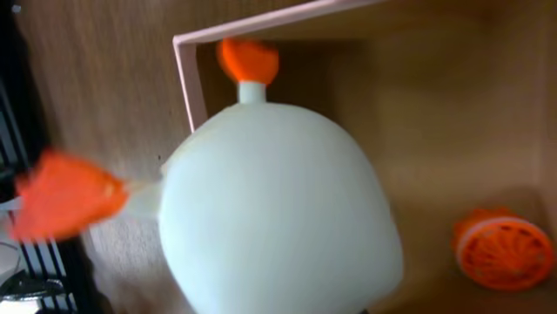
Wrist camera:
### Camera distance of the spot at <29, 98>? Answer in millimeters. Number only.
278

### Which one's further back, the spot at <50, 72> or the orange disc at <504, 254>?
spot at <50, 72>

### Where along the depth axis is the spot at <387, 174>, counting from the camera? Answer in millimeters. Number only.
210

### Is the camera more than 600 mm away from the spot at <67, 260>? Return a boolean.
False

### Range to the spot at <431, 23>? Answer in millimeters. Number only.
179

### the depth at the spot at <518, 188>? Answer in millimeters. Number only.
191

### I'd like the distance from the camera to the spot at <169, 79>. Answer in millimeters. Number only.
236

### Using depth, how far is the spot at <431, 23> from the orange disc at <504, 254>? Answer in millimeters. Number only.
156

